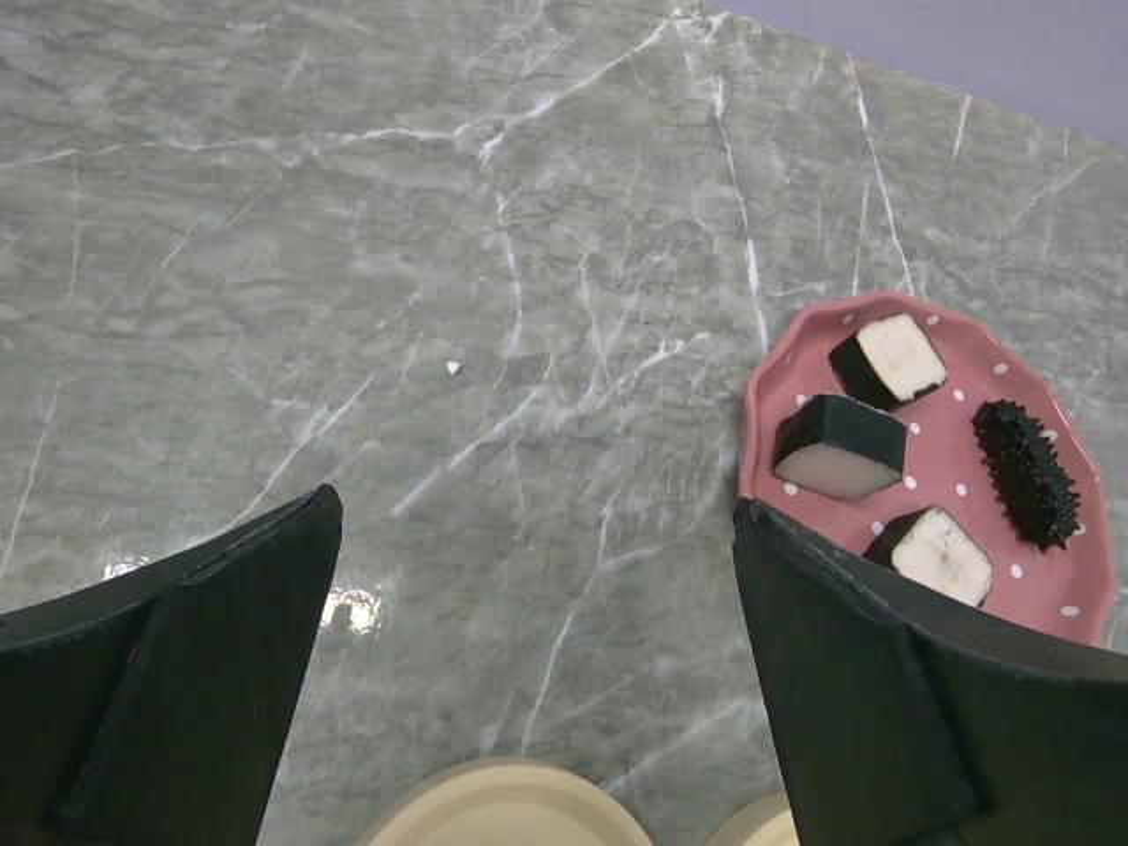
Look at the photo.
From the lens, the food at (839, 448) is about 26.7 centimetres away.
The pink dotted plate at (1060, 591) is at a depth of 31.9 centimetres.
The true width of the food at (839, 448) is 5.0 centimetres.
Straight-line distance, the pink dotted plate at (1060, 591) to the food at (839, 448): 15.2 centimetres.
